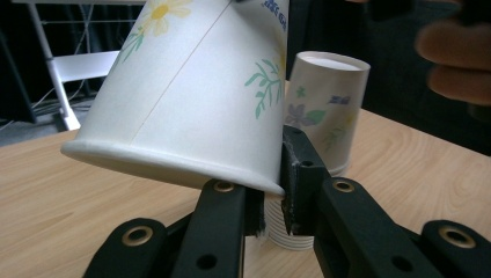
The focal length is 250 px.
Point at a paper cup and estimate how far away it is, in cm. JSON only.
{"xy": [183, 125], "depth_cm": 6.9}
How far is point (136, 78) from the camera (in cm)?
7.4
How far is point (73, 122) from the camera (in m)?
1.539
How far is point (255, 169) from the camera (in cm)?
7.7
